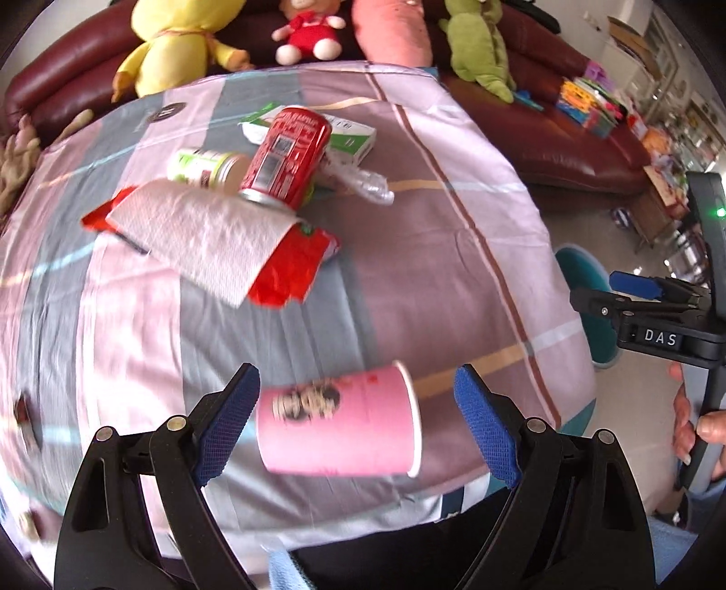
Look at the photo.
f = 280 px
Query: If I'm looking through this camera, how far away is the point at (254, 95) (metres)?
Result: 0.377
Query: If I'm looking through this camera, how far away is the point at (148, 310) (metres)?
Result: 0.197
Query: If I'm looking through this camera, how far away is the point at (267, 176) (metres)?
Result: 0.198
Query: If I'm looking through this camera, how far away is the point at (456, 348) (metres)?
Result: 0.220
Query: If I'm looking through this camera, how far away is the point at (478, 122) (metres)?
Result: 0.583
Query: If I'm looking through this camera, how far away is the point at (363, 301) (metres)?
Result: 0.229
